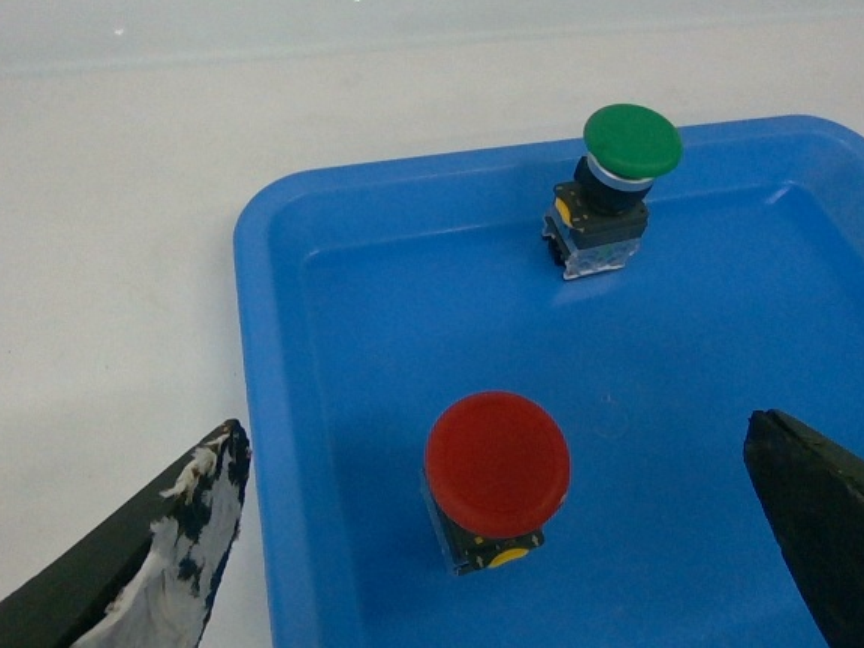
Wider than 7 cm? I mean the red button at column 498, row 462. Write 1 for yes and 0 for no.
0

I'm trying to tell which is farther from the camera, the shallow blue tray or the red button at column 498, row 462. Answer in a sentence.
From the camera's viewpoint, the farther of the shallow blue tray and the red button at column 498, row 462 is the shallow blue tray.

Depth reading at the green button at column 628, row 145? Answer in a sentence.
The distance from the camera to the green button at column 628, row 145 comes out to 22.8 cm.

